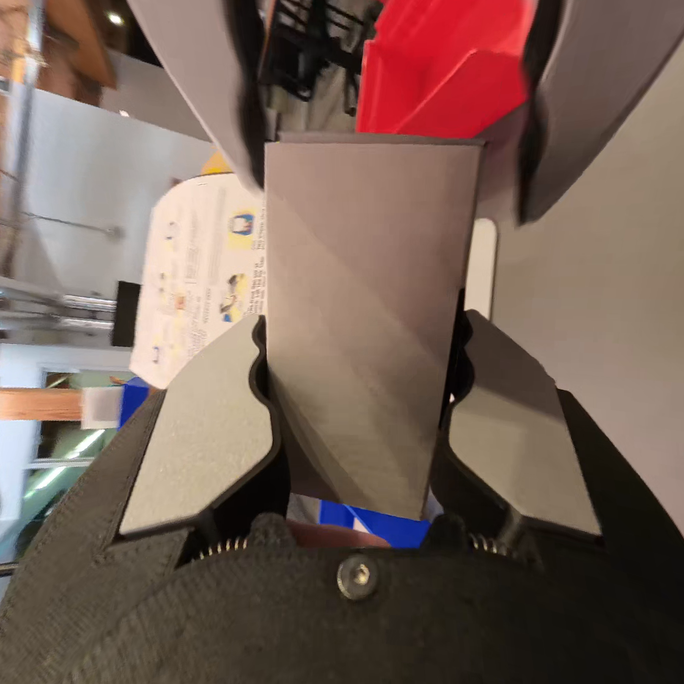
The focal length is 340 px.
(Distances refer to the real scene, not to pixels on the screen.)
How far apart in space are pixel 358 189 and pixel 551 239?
313mm

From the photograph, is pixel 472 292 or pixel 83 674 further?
pixel 472 292

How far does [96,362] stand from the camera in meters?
3.579

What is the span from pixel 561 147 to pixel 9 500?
4.759 meters

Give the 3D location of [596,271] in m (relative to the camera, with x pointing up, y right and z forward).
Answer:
(0.059, 0.214, 0.272)

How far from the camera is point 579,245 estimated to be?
0.288 metres

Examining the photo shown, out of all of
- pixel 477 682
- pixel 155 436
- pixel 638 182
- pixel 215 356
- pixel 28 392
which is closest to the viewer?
pixel 477 682

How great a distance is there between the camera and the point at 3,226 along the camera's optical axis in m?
3.513

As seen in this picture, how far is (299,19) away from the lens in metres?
2.453

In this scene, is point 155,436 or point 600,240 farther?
point 600,240

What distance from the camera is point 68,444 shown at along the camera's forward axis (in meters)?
4.895

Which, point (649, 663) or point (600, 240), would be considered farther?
point (600, 240)

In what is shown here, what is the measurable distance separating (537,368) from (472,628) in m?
0.068

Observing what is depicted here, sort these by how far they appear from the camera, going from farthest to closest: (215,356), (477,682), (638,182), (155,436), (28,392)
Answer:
(28,392)
(638,182)
(215,356)
(155,436)
(477,682)

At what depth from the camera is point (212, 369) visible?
0.097 meters

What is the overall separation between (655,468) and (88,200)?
5133mm

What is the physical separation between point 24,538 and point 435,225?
18.491 feet

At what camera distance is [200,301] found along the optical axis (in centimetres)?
44.0

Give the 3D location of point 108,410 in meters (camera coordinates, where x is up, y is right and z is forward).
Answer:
(-0.292, -0.999, 1.539)

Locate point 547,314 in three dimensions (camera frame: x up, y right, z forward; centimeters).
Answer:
(2.6, 19.6, 31.2)

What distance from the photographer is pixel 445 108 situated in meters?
0.372

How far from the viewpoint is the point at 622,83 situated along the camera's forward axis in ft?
0.198

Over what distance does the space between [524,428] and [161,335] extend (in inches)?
19.85
